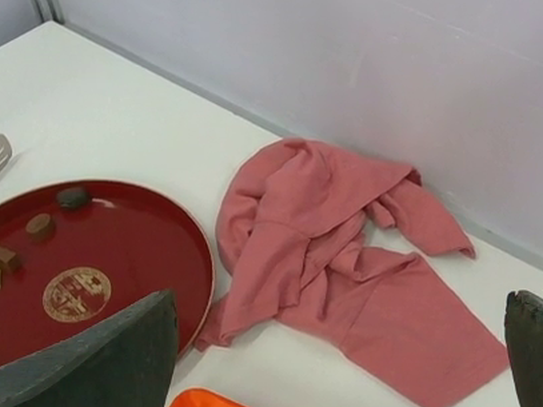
I need to know which of the surface at (104,367) and the surface at (186,276) is farther from the camera. surface at (186,276)
Which object, the surface at (230,134) or the surface at (171,230), has more distance to the camera? surface at (230,134)
what is distance of the surface at (107,286) to the camera
[meters] Digits only. 0.663
